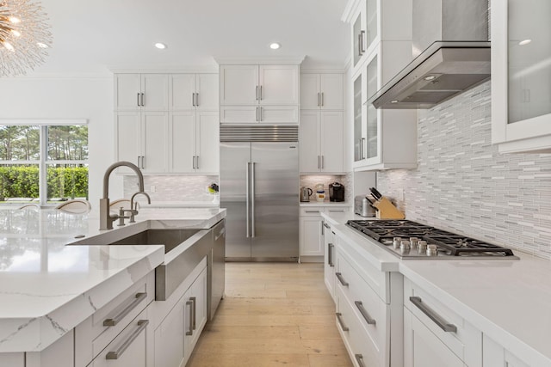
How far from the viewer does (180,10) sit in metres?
3.07

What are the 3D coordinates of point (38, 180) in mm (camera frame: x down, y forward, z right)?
(-42, 4883, -3879)

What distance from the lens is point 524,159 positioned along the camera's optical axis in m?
1.31

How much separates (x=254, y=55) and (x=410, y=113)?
262 cm

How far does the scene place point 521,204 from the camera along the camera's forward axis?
1330 millimetres

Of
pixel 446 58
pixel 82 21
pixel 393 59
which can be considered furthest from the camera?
pixel 82 21

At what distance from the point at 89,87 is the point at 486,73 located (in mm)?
5364

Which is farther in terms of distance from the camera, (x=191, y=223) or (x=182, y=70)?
(x=182, y=70)

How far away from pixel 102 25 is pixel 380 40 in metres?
3.04

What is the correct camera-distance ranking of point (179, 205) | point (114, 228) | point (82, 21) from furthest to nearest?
point (179, 205)
point (82, 21)
point (114, 228)

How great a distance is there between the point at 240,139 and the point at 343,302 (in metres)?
2.78

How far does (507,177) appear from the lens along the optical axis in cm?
141

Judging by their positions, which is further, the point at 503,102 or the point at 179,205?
the point at 179,205

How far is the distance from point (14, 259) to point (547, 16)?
177 cm

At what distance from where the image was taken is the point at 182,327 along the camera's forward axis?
1.65 meters

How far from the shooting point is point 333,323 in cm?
249

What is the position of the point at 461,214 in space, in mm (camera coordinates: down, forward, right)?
(182, 1754, 1095)

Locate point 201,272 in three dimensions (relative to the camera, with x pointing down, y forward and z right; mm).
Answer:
(621, 2090, -515)

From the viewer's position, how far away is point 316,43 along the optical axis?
3787 millimetres

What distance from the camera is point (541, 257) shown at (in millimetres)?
1229

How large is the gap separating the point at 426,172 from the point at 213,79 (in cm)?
345

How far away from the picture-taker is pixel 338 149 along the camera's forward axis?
4.47 m

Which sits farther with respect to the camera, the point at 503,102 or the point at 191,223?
the point at 191,223
